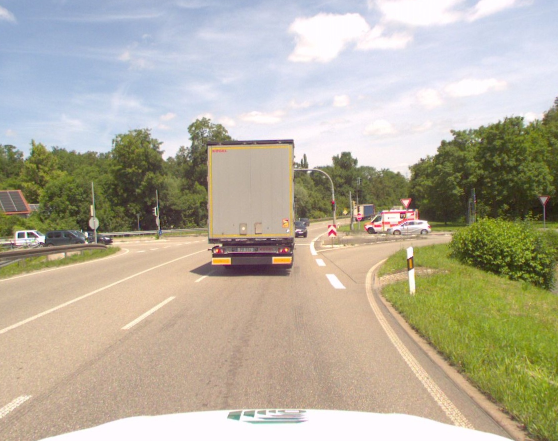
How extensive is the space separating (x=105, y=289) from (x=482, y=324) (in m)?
8.80

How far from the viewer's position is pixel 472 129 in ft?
205

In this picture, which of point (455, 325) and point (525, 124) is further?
point (525, 124)

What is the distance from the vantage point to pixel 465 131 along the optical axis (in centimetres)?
6238

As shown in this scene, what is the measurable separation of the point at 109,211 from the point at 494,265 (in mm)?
58941

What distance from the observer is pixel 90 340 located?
6541mm

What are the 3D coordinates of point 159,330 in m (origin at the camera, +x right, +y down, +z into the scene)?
(-1.79, 1.61, 7.10)

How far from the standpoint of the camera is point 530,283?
1282 centimetres

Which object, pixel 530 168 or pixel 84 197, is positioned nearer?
pixel 530 168

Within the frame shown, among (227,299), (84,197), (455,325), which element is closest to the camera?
(455,325)

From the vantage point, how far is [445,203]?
230ft

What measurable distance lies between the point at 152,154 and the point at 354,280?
190 ft

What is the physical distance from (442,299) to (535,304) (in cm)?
182

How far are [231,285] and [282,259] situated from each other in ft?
7.89

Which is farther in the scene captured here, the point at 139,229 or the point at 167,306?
the point at 139,229

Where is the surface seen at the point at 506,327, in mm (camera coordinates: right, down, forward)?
(2850, 1333, 6232)

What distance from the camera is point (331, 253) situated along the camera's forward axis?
2532cm

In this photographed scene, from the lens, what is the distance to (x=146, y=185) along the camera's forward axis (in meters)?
64.0

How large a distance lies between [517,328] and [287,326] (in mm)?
3188

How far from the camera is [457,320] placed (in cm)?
739

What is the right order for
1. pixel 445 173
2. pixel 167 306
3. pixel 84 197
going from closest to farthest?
pixel 167 306 < pixel 445 173 < pixel 84 197

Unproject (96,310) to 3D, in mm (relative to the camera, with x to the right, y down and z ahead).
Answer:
(-3422, 1658, 8870)

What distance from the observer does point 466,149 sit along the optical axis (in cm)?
6148
